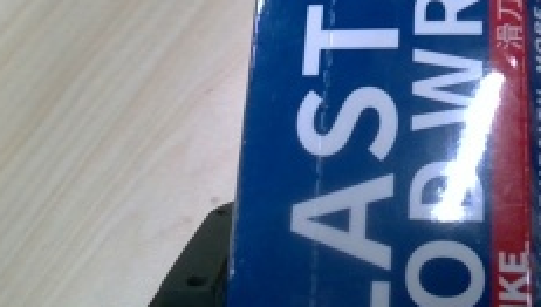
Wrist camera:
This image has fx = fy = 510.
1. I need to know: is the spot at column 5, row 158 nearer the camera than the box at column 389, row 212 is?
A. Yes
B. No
B
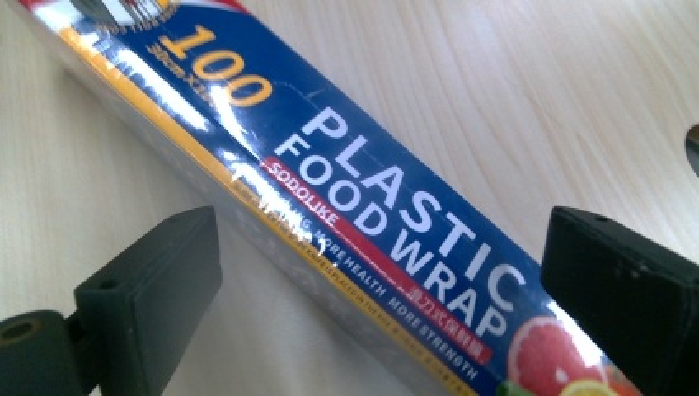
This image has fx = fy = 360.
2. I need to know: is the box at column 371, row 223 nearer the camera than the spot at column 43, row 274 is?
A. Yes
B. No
A
